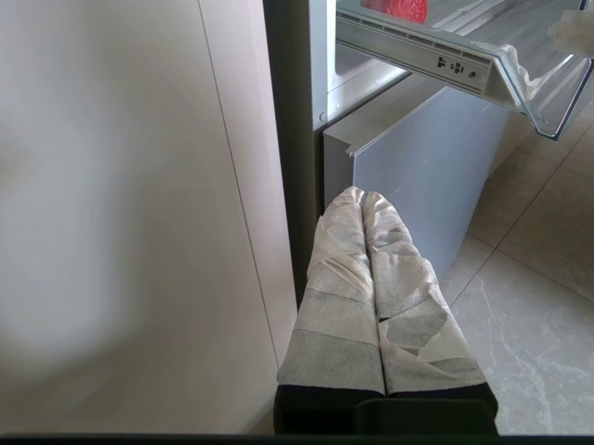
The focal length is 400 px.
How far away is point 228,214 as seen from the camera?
44.4 cm

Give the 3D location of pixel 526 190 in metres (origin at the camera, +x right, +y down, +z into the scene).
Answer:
(0.861, -0.122, 1.451)

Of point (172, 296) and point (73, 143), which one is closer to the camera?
point (73, 143)

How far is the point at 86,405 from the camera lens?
15.97 inches

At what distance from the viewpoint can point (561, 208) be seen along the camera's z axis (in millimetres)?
1383

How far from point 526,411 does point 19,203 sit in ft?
3.70

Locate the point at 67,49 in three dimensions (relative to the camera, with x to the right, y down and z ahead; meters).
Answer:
(-0.137, -0.103, 0.251)

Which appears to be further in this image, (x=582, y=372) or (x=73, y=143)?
(x=582, y=372)

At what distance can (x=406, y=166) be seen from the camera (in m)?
0.55

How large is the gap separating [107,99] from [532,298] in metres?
1.25

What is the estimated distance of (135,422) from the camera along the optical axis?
1.590 feet

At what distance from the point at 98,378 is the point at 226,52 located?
1.074ft

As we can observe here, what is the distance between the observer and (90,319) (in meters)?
0.36

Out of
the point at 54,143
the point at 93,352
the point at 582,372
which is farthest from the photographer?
the point at 582,372

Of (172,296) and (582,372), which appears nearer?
(172,296)

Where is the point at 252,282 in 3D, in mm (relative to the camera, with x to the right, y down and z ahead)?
(-59, 81, 548)

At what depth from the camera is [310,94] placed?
1.404 feet

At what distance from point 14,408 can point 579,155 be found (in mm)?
1893

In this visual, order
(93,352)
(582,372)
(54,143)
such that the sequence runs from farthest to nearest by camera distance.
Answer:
(582,372) > (93,352) > (54,143)

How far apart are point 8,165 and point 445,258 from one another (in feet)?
3.38

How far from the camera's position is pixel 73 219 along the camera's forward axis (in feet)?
1.00

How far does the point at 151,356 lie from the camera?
45.0 centimetres

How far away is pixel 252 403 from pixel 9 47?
0.68m
